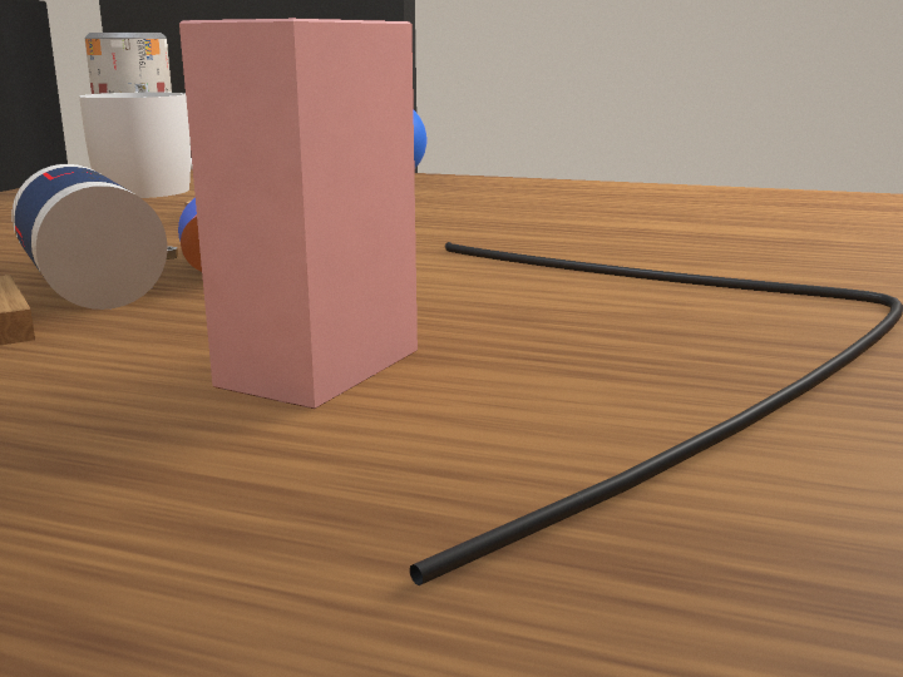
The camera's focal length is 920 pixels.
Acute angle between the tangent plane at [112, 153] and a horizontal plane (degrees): 87 degrees
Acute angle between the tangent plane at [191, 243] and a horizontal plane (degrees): 90 degrees
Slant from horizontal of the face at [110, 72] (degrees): 90 degrees
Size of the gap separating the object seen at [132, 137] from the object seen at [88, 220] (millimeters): 190 mm
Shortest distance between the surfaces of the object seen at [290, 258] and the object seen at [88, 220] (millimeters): 96 mm
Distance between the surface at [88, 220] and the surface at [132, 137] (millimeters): 316 mm
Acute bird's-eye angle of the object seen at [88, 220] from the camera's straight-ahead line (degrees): 31 degrees
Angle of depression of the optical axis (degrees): 18 degrees
